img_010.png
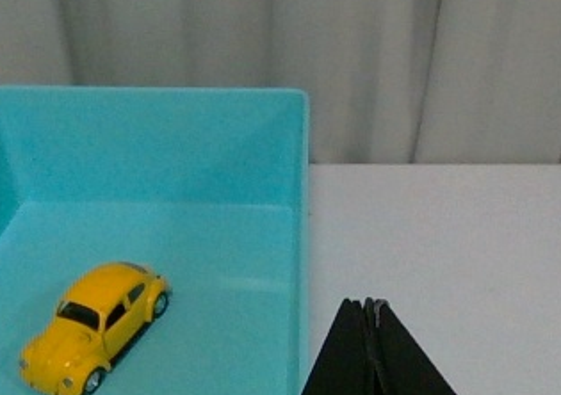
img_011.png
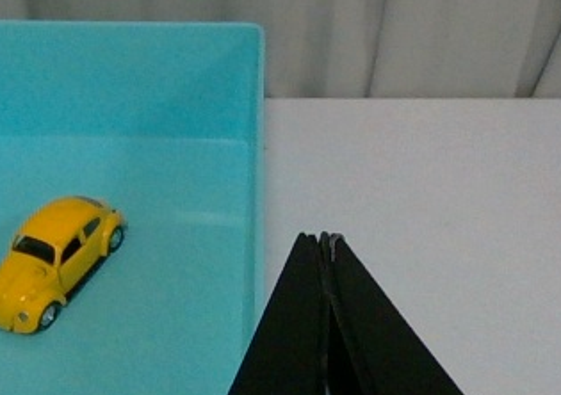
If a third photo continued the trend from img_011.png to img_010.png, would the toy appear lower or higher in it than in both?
Lower
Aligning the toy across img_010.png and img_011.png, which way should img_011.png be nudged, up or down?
Down
